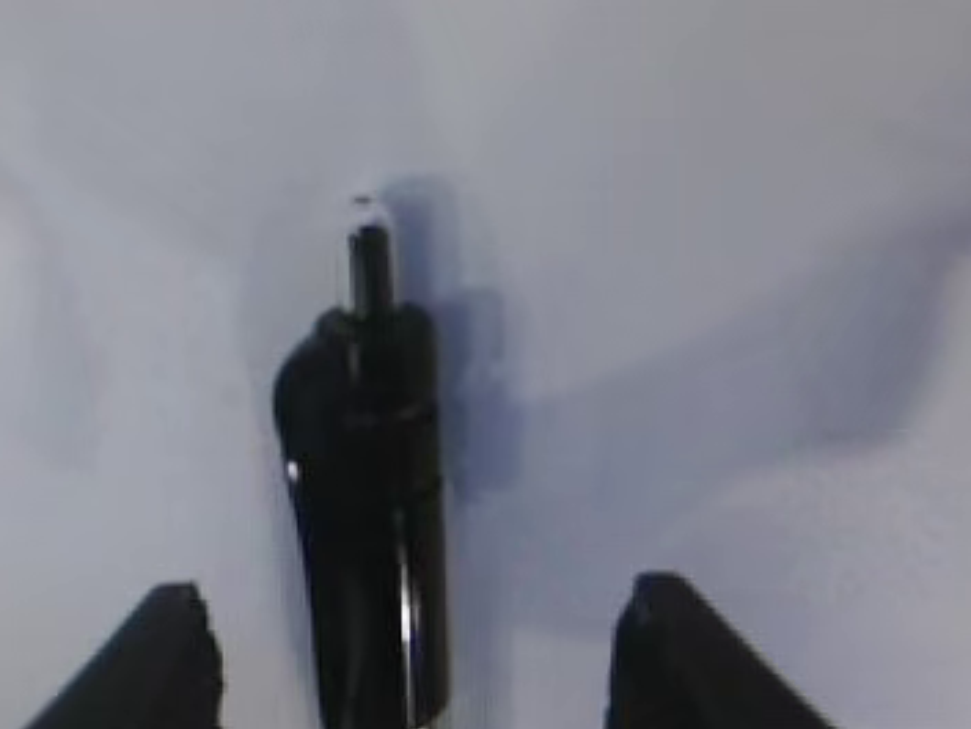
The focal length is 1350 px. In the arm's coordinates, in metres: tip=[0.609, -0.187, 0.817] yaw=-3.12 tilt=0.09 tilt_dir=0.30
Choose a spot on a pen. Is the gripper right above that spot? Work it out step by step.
Pen: pixel (358, 422)
Where the gripper would land: (408, 546)
Gap right in the image ≈ -0.005 m
Gap up in the image ≈ 0.013 m
Image right, in the arm's axes = (cos(yaw), sin(yaw)) = (cos(-3.12), sin(-3.12)) = (-1.000, -0.022)
Image up, in the arm's axes = (-sin(yaw), cos(yaw)) = (0.022, -1.000)
Move = gap right * image right + gap up * image up = -0.005 * (-1.000, -0.022) + 0.013 * (0.022, -1.000) = (0.005, -0.013) m
New position = tip + move = (0.609, -0.187) + (0.005, -0.013) = (0.614, -0.200) m
Distance to move = sqrt(0.005^2 + (-0.013)^2) = 0.014 m
Lined up (within 0.02 m)? 0.014 < 0.02, so yes
